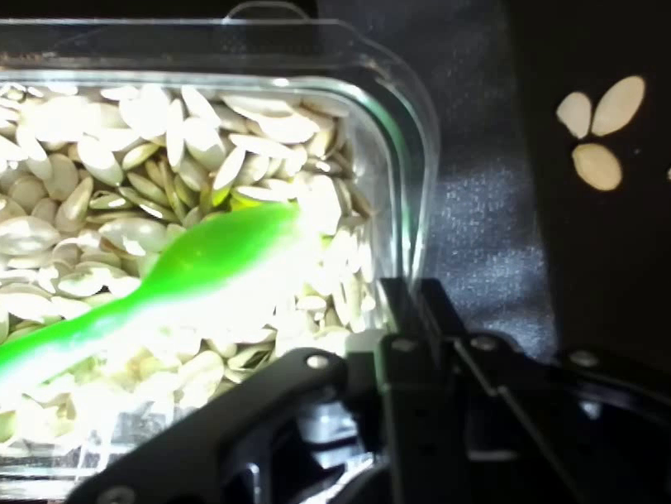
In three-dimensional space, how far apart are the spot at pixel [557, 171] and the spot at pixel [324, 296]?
around 10.3cm
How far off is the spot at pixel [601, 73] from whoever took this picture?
around 21.3cm
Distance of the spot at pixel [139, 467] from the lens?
around 9.0cm
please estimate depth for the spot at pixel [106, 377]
around 18.4cm
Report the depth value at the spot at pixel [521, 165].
around 22.6cm
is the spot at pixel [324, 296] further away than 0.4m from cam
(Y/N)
N
